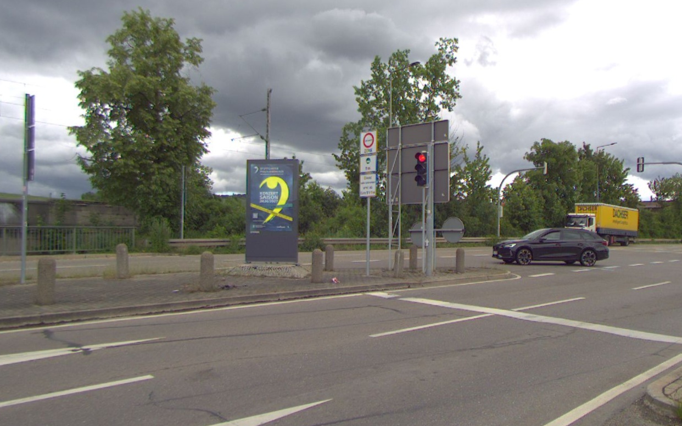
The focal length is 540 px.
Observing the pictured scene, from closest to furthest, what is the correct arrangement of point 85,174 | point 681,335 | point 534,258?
point 681,335 → point 534,258 → point 85,174

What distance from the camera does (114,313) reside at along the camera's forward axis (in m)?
8.49

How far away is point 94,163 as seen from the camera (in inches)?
965

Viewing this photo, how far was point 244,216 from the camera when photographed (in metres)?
14.5

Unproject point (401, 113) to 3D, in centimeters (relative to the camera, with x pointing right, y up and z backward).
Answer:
(426, 666, -3757)

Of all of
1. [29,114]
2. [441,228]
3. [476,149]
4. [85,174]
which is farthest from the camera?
[476,149]

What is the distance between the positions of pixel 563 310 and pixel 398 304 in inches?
111

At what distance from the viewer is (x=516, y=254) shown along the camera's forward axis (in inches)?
835

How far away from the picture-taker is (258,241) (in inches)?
567

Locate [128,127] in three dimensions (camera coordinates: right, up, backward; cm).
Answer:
(-903, 349, -2380)

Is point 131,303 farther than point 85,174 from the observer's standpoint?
No

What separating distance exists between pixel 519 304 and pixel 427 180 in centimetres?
678

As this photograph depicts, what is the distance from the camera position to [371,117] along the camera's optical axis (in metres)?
37.0

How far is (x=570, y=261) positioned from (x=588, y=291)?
398 inches

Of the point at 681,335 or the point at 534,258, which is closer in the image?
the point at 681,335

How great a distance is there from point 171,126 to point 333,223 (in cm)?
1176

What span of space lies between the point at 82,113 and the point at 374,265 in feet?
48.5

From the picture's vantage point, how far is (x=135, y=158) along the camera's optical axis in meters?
23.6

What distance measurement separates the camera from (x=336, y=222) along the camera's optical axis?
33.6 m

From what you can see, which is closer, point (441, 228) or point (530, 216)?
point (441, 228)

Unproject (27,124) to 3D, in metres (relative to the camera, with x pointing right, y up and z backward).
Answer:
(-6.34, 1.72, -11.44)

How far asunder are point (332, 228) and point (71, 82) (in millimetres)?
16508

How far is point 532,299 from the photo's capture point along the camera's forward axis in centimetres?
1035
